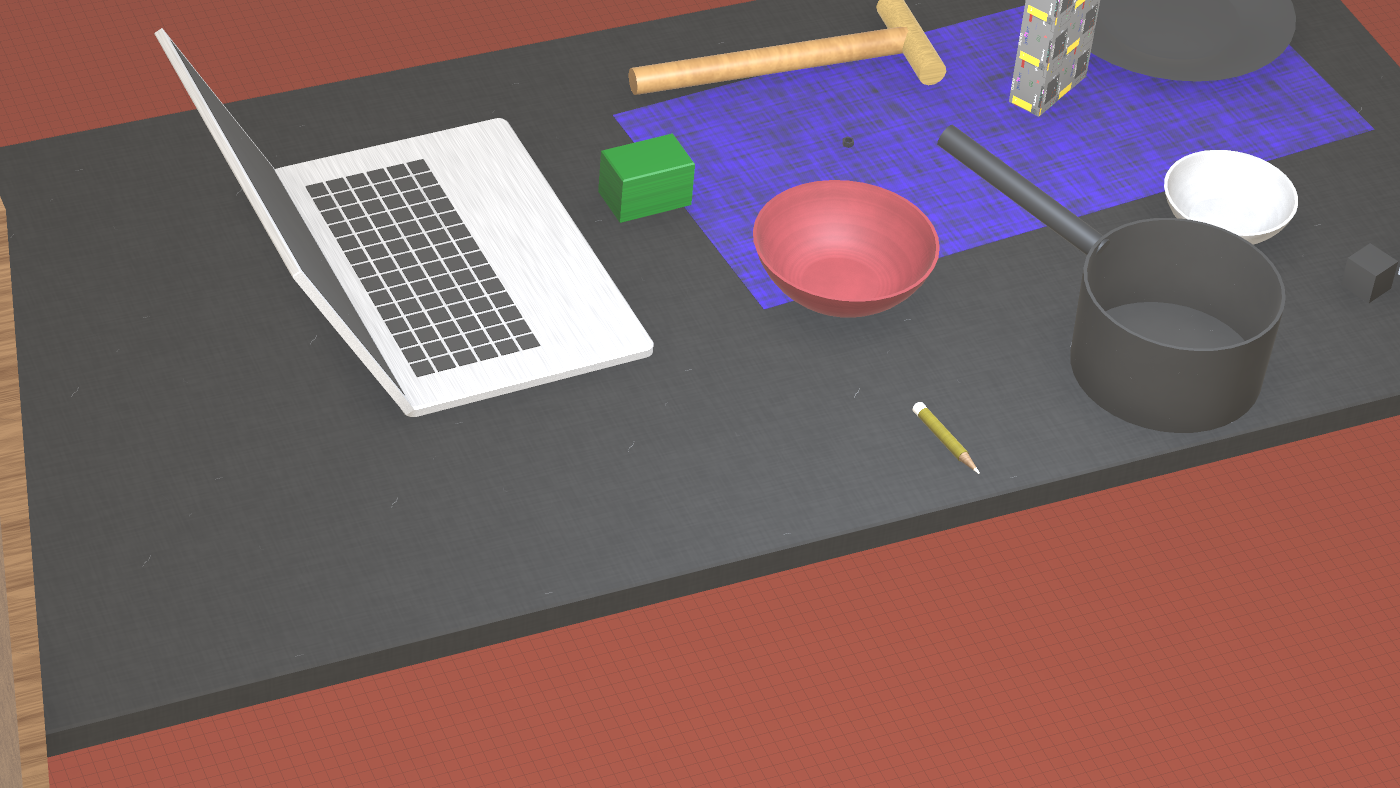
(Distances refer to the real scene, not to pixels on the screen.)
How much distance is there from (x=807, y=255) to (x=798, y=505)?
30.6cm

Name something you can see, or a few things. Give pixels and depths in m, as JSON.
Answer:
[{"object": "pot", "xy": [1157, 309], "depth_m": 3.095}, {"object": "cube", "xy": [1369, 273], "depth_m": 3.111}]

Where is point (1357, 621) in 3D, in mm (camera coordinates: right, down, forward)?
(690, 239, 3738)

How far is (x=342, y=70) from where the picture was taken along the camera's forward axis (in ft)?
14.103

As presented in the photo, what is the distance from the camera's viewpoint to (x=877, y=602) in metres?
3.707

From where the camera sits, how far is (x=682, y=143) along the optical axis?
322.1cm

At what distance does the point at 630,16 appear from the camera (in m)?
4.421

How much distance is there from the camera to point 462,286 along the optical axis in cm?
303.6

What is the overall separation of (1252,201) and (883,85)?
1.180 ft

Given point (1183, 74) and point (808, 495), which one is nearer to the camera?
point (808, 495)

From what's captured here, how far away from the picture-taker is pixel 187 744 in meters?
3.495

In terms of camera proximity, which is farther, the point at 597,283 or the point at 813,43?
the point at 813,43

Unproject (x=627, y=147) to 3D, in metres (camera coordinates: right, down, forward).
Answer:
(-0.064, -0.217, 3.133)

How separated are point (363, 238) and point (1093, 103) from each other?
71.0 centimetres

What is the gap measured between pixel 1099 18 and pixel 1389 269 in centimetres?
43.7

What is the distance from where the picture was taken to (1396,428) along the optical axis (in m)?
3.965

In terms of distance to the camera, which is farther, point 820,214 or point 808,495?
point 820,214

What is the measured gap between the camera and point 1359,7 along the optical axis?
14.924 ft
